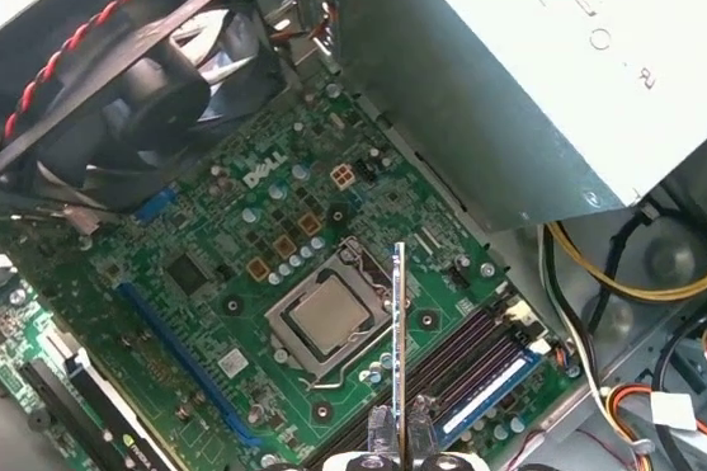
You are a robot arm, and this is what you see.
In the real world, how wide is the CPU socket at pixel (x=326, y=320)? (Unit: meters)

About 0.066 m.

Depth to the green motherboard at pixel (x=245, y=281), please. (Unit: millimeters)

About 275 mm.

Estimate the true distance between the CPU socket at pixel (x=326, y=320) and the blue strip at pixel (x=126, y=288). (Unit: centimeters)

About 10.7 cm.

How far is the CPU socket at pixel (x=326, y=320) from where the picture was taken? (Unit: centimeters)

About 27.0 cm.

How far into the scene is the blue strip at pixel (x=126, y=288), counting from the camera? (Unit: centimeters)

About 26.3 cm.

